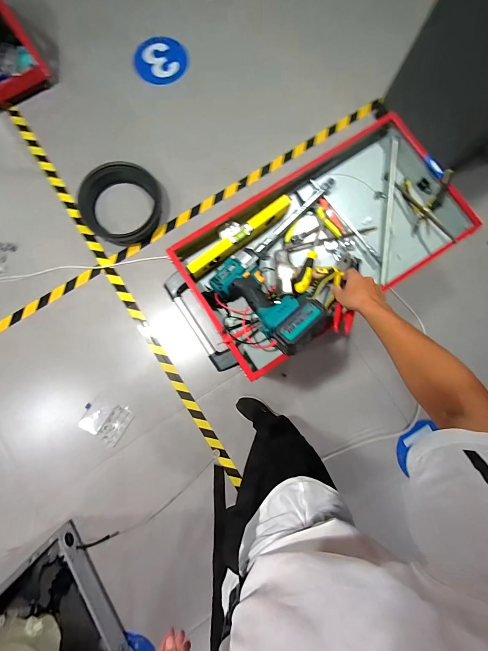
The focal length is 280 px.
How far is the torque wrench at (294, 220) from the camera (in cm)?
67.8
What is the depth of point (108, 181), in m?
1.275
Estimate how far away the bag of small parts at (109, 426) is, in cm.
127.8
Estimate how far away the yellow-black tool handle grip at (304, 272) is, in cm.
63.7
